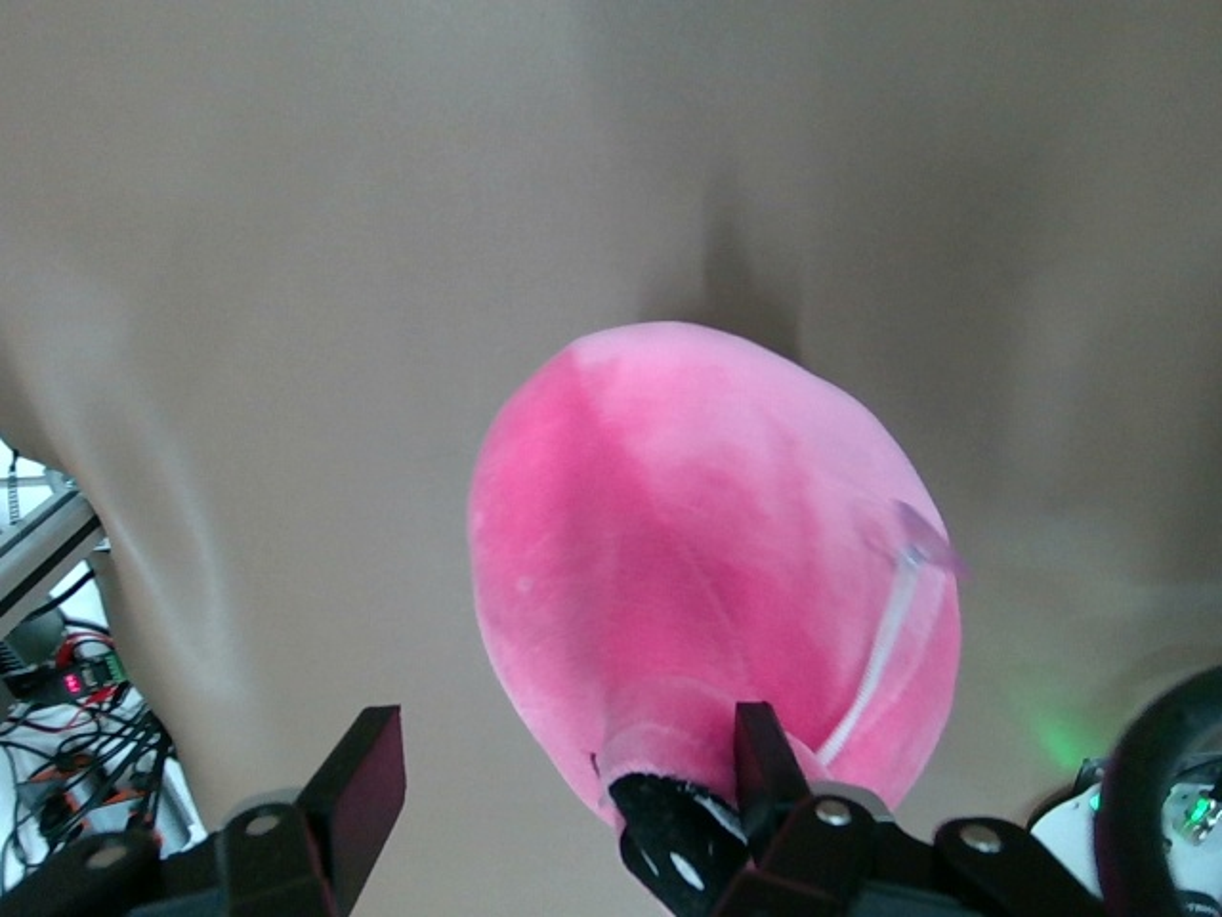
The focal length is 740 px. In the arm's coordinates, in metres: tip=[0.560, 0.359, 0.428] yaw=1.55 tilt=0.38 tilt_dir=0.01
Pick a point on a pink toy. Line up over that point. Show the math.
Pink toy: at (707, 533)
Spot straight below the gripper: (567, 724)
Offset right in the image ~ 0.034 m
Offset up in the image ~ 0.027 m
Image right, in the arm's axes = (cos(yaw), sin(yaw)) = (cos(1.55), sin(1.55)) = (0.021, 1.000)
Image up, in the arm's axes = (-sin(yaw), cos(yaw)) = (-1.000, 0.021)
Move = offset right * image right + offset up * image up = 0.034 * (0.021, 1.000) + 0.027 * (-1.000, 0.021) = (-0.026, 0.035) m
Target = tip + move = (0.560, 0.359) + (-0.026, 0.035) = (0.534, 0.394) m
Length of the move = sqrt((-0.026)**2 + 0.035**2) = 0.044 m
Lined up before moving (within 0.02 m)? 0.044 >= 0.02, so no
